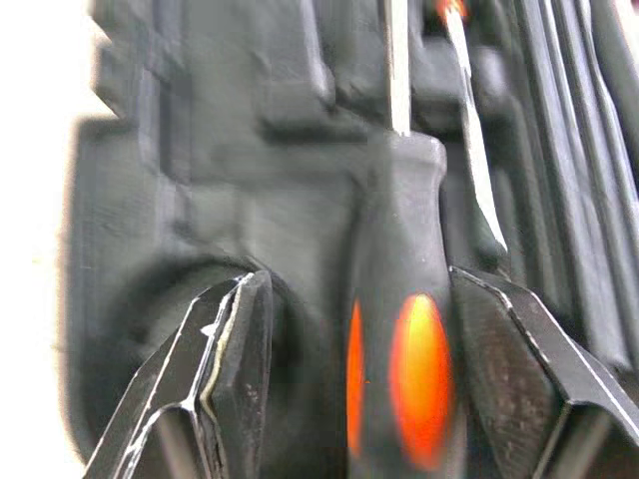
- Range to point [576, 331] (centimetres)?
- 10.0 centimetres
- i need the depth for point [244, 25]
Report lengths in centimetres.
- 13.5 centimetres
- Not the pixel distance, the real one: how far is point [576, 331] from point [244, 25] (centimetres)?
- 13.9 centimetres
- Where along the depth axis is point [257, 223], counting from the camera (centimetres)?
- 11.6 centimetres
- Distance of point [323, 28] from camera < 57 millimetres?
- No
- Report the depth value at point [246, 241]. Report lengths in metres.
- 0.114 metres
